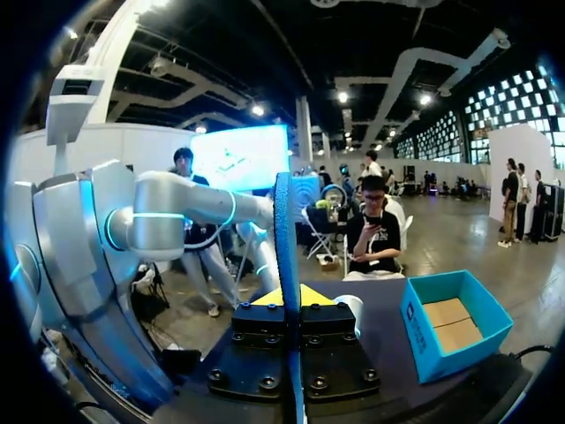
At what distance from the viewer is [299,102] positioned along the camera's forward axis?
16.450 ft

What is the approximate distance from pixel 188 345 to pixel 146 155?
2.767 meters

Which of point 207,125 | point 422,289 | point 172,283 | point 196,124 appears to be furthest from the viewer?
point 207,125

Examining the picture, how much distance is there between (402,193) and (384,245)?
227.70 inches

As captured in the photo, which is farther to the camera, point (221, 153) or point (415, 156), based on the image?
point (415, 156)

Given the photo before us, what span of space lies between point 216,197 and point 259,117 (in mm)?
5909

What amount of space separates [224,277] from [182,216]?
1.502 metres

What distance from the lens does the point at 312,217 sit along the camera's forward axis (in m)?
2.773

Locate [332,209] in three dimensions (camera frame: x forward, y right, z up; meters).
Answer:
(2.859, 0.581, 0.115)

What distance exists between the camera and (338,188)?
3.160 metres

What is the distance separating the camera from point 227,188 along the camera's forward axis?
181.2 centimetres

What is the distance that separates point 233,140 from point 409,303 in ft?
6.271

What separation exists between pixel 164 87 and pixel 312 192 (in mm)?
3762

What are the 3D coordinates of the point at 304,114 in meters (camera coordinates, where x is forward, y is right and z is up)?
(5.084, 0.278, 3.152)

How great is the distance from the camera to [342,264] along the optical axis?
267.8 cm

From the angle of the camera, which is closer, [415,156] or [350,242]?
[350,242]

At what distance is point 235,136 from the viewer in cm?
170.1

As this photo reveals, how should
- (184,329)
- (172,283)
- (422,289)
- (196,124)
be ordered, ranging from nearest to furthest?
(422,289)
(184,329)
(172,283)
(196,124)

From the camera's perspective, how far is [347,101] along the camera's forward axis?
5.239 m

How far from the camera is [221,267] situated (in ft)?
5.353

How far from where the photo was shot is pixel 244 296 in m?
2.031

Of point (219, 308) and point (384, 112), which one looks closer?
point (219, 308)

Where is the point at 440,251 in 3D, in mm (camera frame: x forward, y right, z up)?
(2447, 2521, -590)
